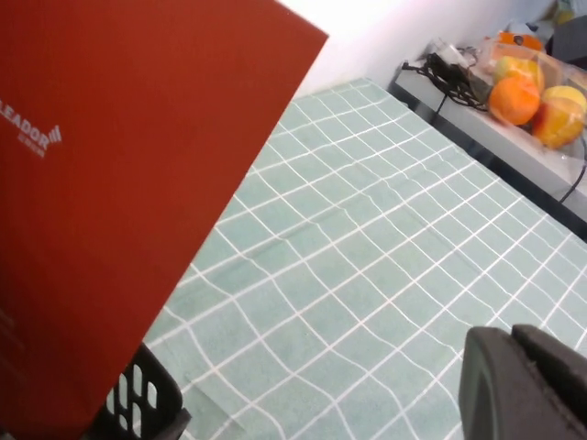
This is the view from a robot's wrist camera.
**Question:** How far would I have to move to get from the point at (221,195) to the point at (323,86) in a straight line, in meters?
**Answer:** Best guess: 0.673 m.

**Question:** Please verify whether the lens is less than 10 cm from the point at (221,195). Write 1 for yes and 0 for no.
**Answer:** 0

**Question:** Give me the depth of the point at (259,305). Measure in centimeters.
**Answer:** The point at (259,305) sits about 50.8 cm away.

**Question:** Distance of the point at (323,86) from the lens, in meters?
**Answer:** It's roughly 0.865 m from the lens.

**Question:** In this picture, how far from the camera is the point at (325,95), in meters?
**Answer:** Depth: 0.866 m.

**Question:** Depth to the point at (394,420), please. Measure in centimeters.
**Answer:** 47.1 cm, roughly.

